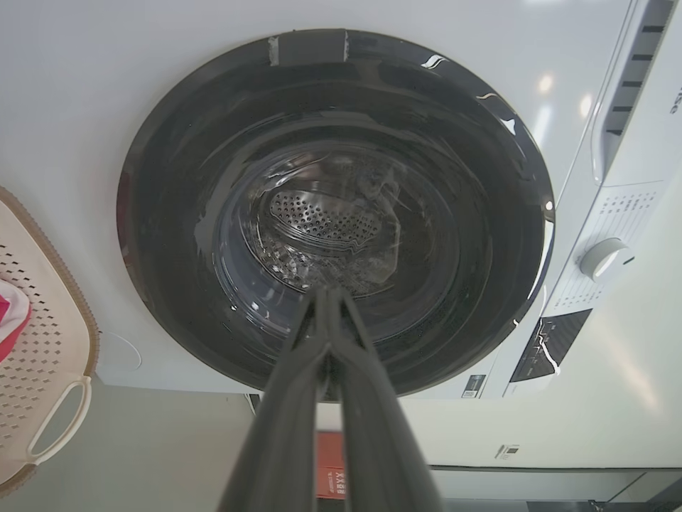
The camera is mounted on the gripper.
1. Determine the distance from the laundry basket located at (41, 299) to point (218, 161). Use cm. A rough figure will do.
Roughly 31cm in a straight line.
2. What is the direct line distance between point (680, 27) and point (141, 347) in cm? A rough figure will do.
Roughly 77cm.
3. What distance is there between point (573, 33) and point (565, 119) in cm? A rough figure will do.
I get 7cm.
